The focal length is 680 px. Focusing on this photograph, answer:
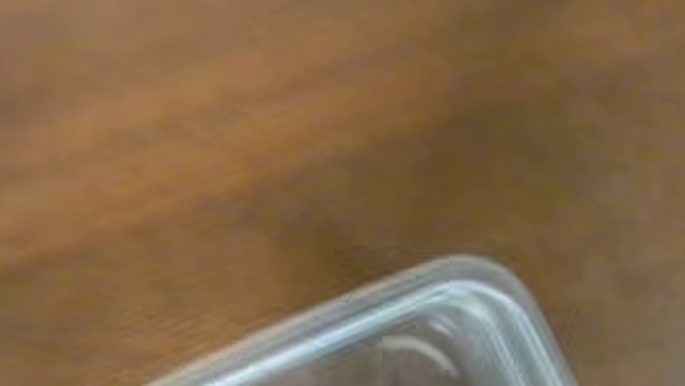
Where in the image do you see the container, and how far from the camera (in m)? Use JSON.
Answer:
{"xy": [483, 284], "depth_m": 0.196}

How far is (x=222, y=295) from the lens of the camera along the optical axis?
29.4 cm

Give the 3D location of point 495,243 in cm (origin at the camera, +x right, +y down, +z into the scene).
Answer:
(6.7, 2.2, 29.9)

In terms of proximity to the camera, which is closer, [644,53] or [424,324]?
[424,324]

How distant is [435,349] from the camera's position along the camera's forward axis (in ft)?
0.949

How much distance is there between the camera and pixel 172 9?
32.2cm

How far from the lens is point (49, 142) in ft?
1.011

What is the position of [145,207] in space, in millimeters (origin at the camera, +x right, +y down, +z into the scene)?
(-89, 7, 302)

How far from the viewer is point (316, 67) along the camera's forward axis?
0.316 m

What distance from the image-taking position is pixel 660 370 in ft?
0.946

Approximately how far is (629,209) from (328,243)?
0.133 m

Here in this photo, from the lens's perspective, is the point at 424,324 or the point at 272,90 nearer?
the point at 424,324

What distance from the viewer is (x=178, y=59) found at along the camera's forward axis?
0.317 metres

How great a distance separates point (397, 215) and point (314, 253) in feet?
0.133

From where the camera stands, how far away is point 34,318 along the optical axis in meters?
0.292

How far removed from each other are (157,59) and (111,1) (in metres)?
0.038

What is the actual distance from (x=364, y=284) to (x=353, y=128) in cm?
7.1
